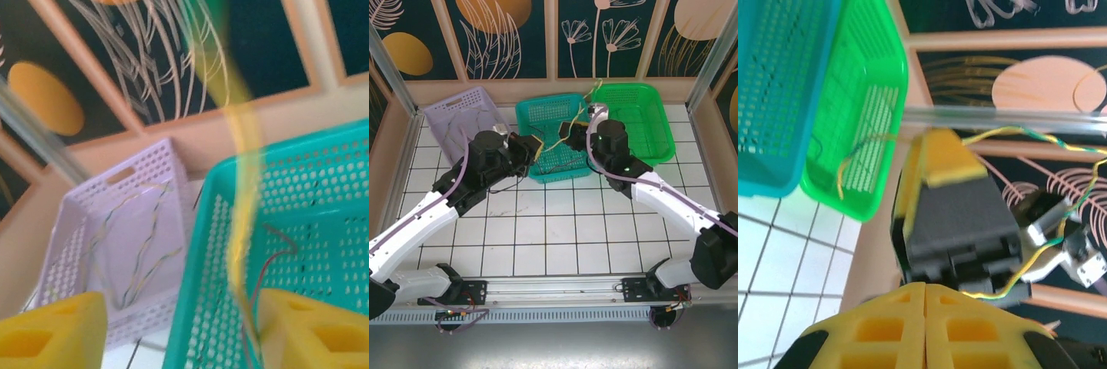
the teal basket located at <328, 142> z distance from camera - 38.3 centimetres
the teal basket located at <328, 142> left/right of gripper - right
